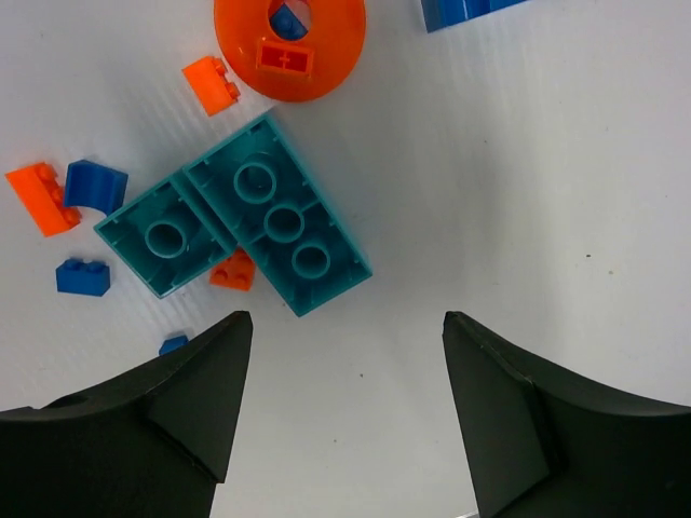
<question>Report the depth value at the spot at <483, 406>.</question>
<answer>It's roughly 4.3 inches from the lens.</answer>
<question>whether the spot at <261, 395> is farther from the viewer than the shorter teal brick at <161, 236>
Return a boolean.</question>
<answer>True</answer>
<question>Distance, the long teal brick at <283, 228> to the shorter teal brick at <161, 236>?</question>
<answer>Close to 1.6 inches.</answer>
